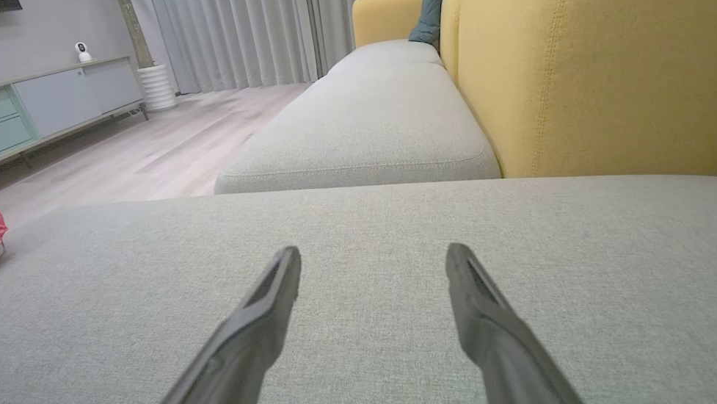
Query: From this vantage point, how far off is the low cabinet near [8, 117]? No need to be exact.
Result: Approximately 199 cm.
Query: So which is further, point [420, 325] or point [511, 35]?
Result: Farther: point [511, 35]
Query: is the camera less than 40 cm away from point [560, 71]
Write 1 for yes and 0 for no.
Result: 0
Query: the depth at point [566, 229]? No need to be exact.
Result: It's roughly 33 cm from the lens.
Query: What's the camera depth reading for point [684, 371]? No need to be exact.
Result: Depth: 19 cm.
